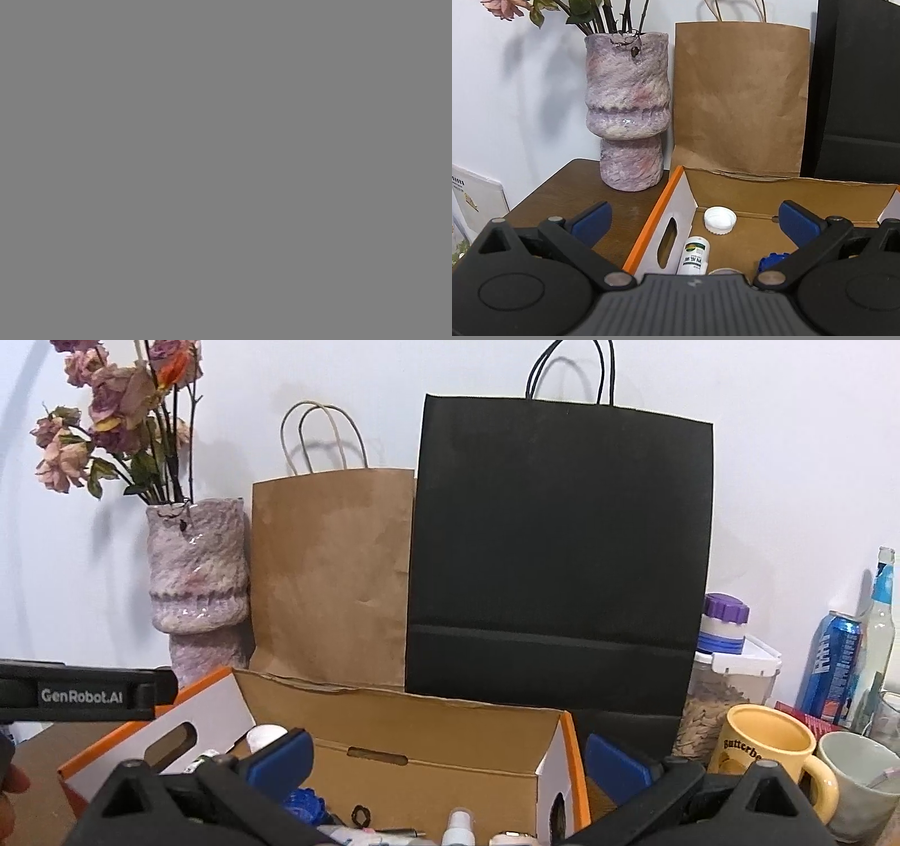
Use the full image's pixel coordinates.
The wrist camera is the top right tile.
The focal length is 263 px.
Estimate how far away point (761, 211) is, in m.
0.353
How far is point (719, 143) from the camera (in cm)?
39.9
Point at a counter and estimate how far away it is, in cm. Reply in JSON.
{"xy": [564, 195], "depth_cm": 38.1}
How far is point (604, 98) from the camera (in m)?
0.340
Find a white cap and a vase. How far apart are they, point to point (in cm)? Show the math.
White cap: pixel (720, 220), depth ≈ 32.5 cm
Vase: pixel (627, 114), depth ≈ 35.1 cm
Difference across the image ≈ 18.6 cm
Depth difference = 35.1 - 32.5 = 2.6 cm
Total distance = √(difference across the image² + depth difference²) = √(18.6² + 2.6²) = 18.8 cm
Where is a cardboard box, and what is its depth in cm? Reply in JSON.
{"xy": [683, 202], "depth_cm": 32.3}
